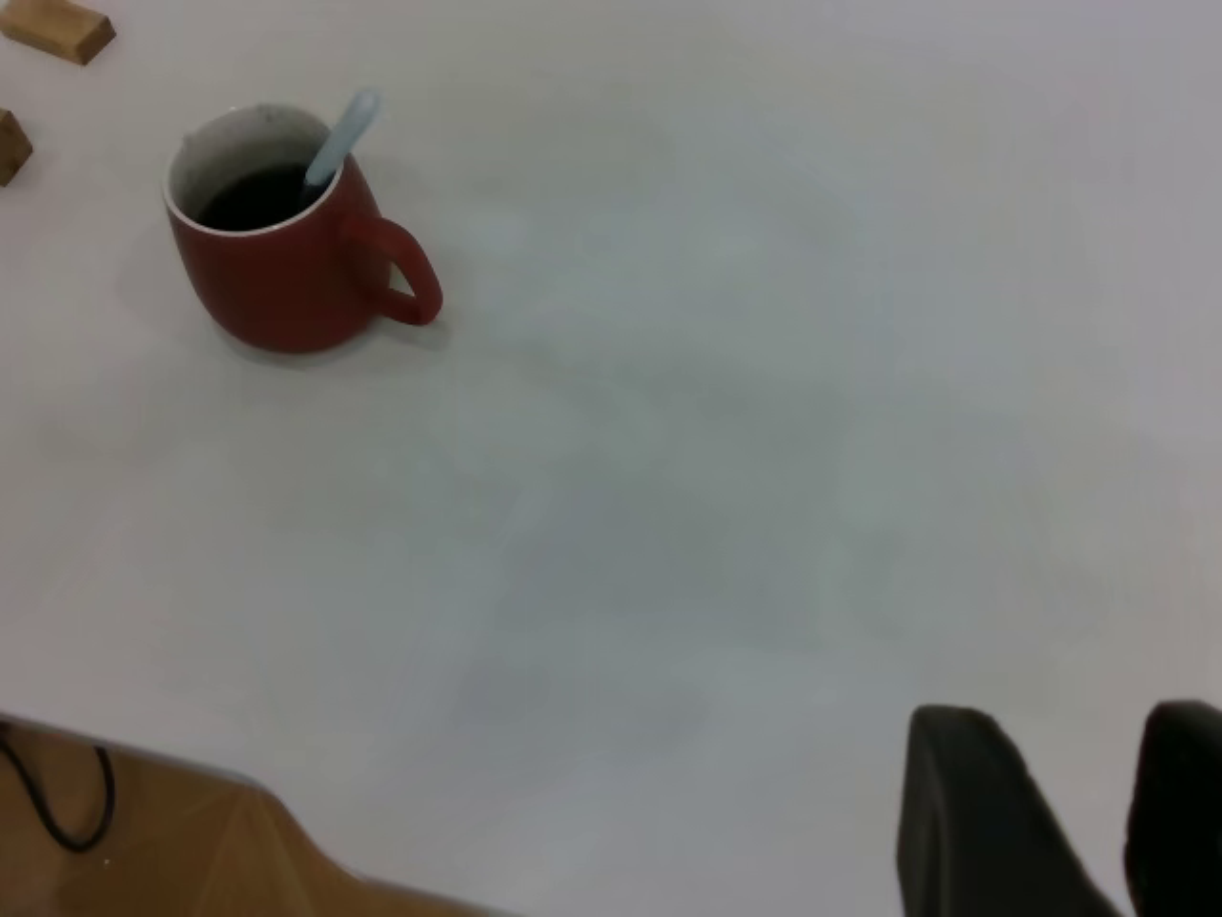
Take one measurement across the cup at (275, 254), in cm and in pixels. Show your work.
Actual span: about 9.6 cm
Edges: (207, 307), (366, 185)
Apparent span = sqrt((366 - 207)^2 + (307 - 185)^2) = 200 px
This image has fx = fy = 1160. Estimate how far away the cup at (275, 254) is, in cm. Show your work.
Distance = focal length * actual span / apparent span = 1160 * 9.6 / 200 = 55.7 cm
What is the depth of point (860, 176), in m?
0.628
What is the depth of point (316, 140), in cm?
53.6
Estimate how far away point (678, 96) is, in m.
0.659
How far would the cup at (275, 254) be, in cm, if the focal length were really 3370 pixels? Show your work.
Distance = focal length * actual span / apparent span = 3370 * 9.6 / 200 = 161.8 cm
